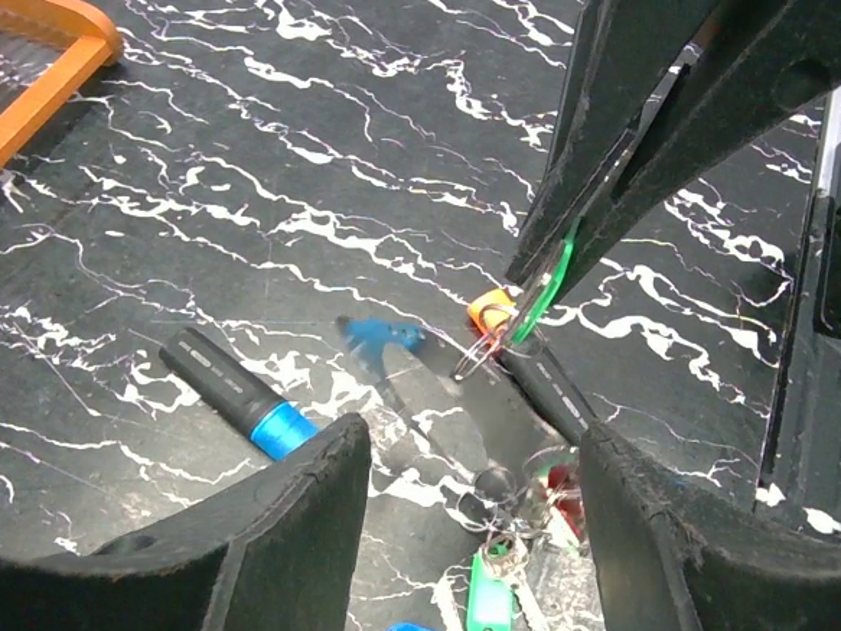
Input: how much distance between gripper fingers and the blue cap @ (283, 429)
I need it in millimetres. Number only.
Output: 197
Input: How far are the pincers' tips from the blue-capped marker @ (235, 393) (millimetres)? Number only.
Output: 214
